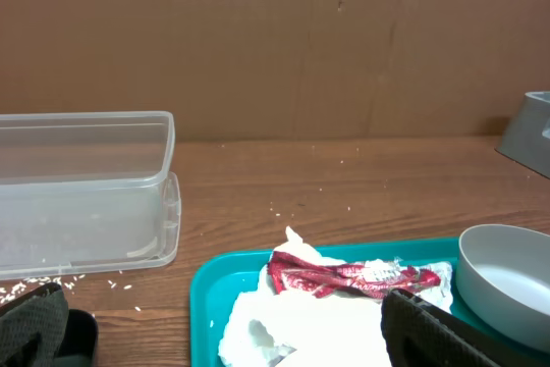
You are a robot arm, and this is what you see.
| lateral move to align with the bowl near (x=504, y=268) | Right 278 millimetres. |
| tool tip to the bowl along axis | 186 millimetres. |
